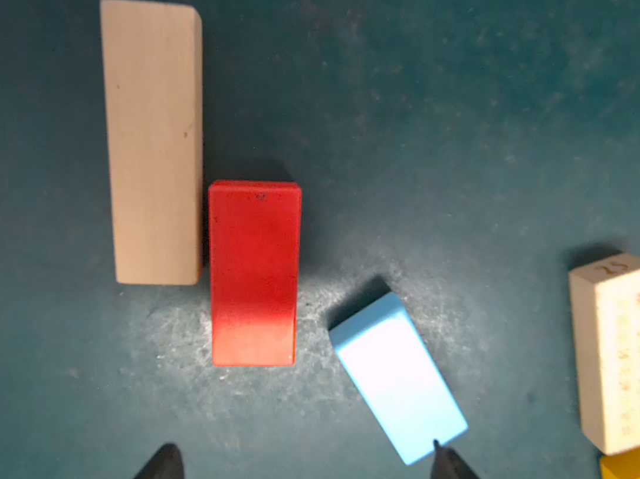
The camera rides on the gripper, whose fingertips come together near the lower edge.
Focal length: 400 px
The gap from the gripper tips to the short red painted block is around 52 millimetres.
